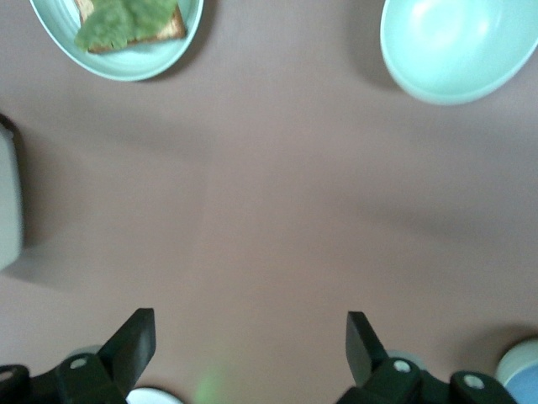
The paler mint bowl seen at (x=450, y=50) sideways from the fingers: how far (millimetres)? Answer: From here, 191 millimetres to the right.
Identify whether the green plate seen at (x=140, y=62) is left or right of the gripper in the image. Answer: For the green plate seen at (x=140, y=62), it's left.
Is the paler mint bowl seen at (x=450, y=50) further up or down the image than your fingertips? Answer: The paler mint bowl seen at (x=450, y=50) is further up in the image.
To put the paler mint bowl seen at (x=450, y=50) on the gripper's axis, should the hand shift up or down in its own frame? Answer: It's up.
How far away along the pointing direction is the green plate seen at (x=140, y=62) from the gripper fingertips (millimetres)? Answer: About 231 millimetres.
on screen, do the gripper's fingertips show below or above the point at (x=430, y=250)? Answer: The gripper's fingertips appear below the point at (x=430, y=250) in the frame.
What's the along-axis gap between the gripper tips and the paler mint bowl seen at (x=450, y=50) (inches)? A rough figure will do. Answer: Around 7 inches forward.
